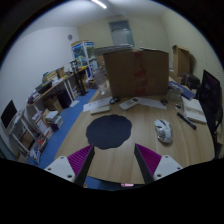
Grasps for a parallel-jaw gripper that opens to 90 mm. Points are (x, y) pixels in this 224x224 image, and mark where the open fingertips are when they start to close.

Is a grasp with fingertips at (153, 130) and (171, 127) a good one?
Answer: Yes

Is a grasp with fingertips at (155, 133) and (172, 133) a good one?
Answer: Yes

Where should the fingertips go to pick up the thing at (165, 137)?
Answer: [[154, 133], [173, 132]]

